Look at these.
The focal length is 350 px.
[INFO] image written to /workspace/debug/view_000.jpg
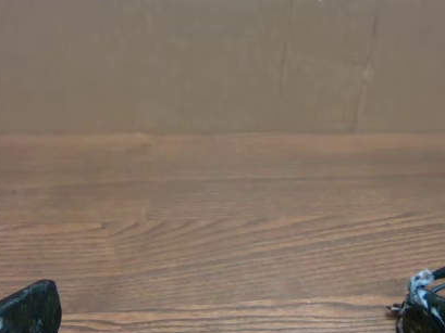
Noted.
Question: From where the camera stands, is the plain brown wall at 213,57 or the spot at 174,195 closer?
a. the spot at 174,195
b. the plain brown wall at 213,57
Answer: a

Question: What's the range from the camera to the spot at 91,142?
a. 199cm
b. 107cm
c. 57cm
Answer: c

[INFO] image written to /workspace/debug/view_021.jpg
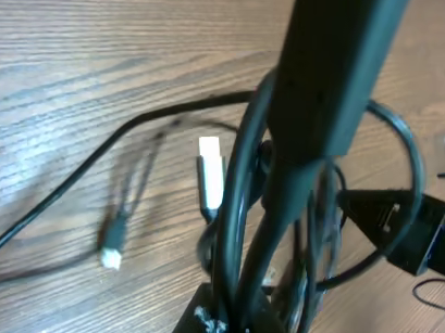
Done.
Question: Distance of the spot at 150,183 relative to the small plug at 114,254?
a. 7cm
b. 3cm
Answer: a

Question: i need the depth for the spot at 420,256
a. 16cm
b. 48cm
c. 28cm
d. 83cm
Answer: c

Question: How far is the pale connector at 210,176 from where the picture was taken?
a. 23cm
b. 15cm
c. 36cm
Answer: c

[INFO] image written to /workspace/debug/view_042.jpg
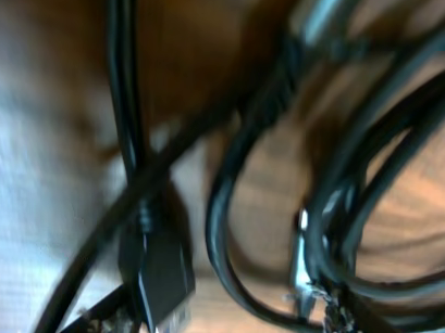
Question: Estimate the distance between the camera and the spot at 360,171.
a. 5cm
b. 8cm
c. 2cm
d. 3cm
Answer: b

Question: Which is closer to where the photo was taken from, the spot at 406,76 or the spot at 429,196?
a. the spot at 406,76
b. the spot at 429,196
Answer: a

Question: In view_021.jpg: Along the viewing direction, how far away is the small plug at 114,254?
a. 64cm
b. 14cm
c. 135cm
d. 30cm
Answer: d

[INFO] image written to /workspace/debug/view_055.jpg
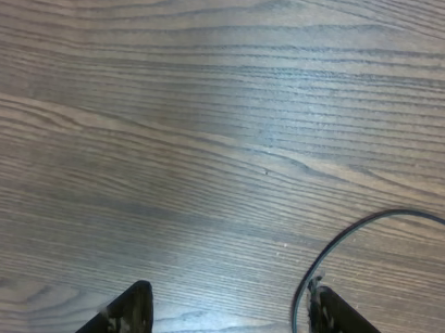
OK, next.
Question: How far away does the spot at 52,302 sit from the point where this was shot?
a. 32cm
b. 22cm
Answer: a

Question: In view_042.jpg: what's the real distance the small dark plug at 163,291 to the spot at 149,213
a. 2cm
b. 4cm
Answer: a

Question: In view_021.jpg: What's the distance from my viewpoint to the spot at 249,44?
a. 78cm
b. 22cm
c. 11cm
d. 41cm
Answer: d

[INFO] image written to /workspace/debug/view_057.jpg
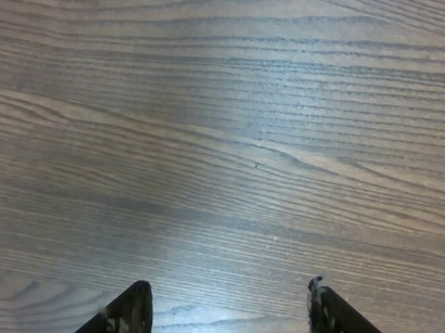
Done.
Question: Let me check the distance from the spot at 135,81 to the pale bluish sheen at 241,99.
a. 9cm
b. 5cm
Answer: a

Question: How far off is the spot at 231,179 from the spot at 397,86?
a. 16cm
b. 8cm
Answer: a

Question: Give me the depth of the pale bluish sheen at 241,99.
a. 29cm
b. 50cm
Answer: a

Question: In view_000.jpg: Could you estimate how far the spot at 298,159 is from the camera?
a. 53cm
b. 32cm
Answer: a

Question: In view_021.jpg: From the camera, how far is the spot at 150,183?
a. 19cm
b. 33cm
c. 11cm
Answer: b

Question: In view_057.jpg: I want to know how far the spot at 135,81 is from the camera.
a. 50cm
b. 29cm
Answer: b

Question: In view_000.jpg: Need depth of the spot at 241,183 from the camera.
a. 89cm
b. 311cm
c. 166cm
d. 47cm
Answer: d

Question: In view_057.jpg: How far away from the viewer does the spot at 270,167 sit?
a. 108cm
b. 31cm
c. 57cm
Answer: b

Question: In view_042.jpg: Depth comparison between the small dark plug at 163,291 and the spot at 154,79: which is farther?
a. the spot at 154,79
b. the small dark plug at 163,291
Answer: b

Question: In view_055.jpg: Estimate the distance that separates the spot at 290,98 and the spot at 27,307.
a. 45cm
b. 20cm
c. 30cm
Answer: c

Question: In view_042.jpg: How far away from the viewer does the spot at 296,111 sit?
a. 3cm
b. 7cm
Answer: b

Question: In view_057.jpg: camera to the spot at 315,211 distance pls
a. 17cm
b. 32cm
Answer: b

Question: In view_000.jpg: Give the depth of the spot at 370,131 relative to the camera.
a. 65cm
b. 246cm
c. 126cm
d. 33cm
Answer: a

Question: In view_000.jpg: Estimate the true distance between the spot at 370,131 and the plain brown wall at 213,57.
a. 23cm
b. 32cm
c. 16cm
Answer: b

